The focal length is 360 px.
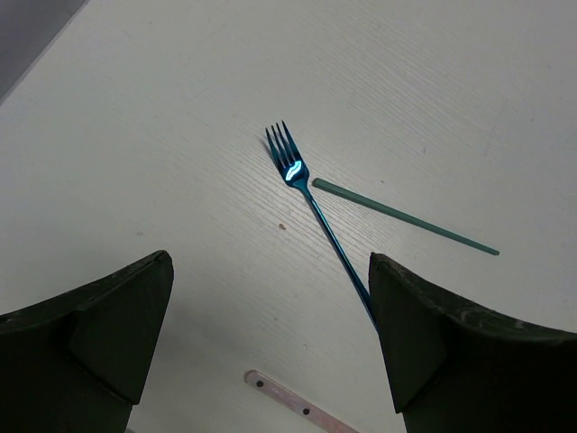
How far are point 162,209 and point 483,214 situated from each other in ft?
0.97

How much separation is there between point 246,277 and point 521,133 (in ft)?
0.99

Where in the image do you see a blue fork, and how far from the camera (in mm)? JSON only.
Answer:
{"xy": [311, 203], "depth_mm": 315}

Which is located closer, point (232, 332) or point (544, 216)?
point (232, 332)

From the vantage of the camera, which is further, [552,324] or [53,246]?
[552,324]

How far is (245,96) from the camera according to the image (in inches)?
12.45

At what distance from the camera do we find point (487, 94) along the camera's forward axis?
34.4cm

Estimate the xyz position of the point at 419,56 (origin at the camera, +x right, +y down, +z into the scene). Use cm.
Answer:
(13.3, -15.8, 33.8)

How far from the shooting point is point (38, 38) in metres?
0.30

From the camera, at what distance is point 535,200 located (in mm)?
342

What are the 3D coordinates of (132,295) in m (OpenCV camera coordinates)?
(-0.047, 0.024, 0.110)

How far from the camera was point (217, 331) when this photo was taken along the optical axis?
29.9cm

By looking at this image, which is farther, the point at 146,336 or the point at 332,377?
the point at 332,377

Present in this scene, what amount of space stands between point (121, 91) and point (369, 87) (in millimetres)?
223

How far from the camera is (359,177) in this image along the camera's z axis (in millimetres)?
323

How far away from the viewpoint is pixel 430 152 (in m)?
0.33

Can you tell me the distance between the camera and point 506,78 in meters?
0.35

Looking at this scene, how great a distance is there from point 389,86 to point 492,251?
0.602 feet

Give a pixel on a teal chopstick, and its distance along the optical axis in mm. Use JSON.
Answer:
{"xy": [406, 217], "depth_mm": 325}
